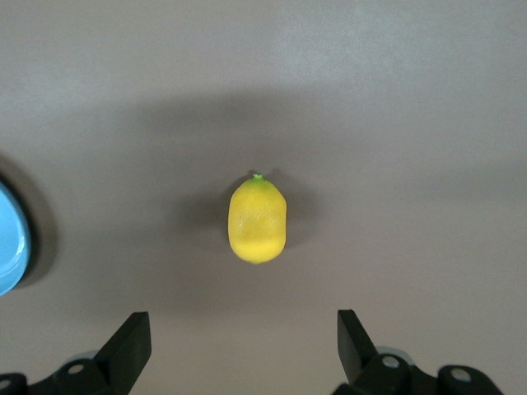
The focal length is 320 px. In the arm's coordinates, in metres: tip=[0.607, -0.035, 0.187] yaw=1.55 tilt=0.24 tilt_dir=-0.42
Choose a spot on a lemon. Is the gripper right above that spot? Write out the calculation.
Lemon: at (258, 207)
Going straight down, the gripper lands at: (266, 212)
Error right in the picture ≈ -0.007 m
Error up in the picture ≈ 0.004 m
Picture right, in the arm's axes = (cos(yaw), sin(yaw)) = (cos(1.55), sin(1.55)) = (0.021, 1.000)
Picture up, in the arm's axes = (-sin(yaw), cos(yaw)) = (-1.000, 0.021)
Move = error right * picture right + error up * picture up = -0.007 * (0.021, 1.000) + 0.004 * (-1.000, 0.021) = (-0.004, -0.007) m
Target = tip + move = (0.607, -0.035) + (-0.004, -0.007) = (0.603, -0.042) m
Length of the move = sqrt((-0.004)^2 + (-0.007)^2) = 0.008 m
Lined up (within 0.02 m)? 0.008 < 0.02, so yes
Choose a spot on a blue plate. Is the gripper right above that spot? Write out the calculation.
Blue plate: at (15, 238)
Going straight down, the gripper lands at: (266, 212)
Error right in the picture ≈ -0.305 m
Error up in the picture ≈ -0.057 m
Picture right, in the arm's axes = (cos(yaw), sin(yaw)) = (cos(1.55), sin(1.55)) = (0.021, 1.000)
Picture up, in the arm's axes = (-sin(yaw), cos(yaw)) = (-1.000, 0.021)
Move = error right * picture right + error up * picture up = -0.305 * (0.021, 1.000) + (-0.057) * (-1.000, 0.021) = (0.051, -0.306) m
Target = tip + move = (0.607, -0.035) + (0.051, -0.306) = (0.658, -0.341) m
Length of the move = sqrt(0.051^2 + (-0.306)^2) = 0.310 m
Lined up (within 0.02 m)? 0.310 >= 0.02, so no
